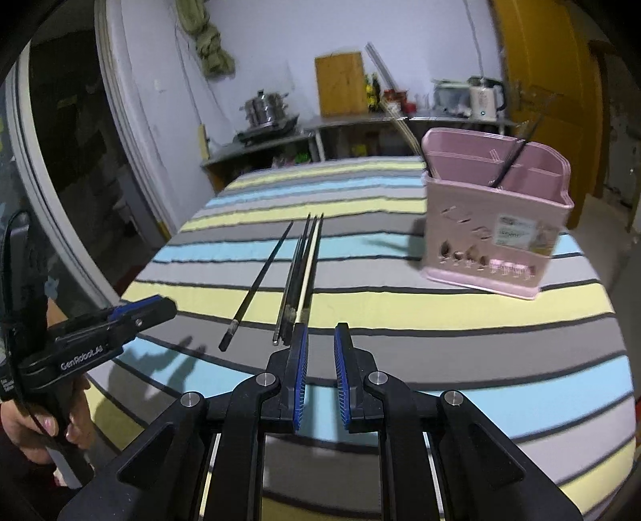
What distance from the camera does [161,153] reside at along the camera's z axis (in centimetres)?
102.7

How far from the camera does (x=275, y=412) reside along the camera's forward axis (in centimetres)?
6.5

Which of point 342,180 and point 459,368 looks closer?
point 459,368

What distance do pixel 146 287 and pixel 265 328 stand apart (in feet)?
0.888

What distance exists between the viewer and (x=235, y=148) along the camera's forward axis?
1307mm

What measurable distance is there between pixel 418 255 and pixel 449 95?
4.520 feet

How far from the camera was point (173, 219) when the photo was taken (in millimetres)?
1253

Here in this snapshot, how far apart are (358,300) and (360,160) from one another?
45.8cm

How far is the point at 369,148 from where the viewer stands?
1415 mm

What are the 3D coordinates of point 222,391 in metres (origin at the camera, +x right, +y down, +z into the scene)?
(-0.089, 0.113, 0.195)

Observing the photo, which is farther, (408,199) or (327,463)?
(408,199)

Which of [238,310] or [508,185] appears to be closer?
[508,185]

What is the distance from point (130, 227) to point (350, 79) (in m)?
2.871

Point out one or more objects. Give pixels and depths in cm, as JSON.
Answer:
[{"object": "holder", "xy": [497, 217], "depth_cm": 16.5}, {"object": "single chopstick", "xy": [254, 286], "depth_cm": 29.7}]

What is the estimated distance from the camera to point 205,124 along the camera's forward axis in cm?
128.3

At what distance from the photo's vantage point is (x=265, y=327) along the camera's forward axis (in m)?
0.245

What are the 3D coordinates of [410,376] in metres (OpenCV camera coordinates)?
(0.072, 0.085, 0.172)

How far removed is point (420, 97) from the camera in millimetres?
1163
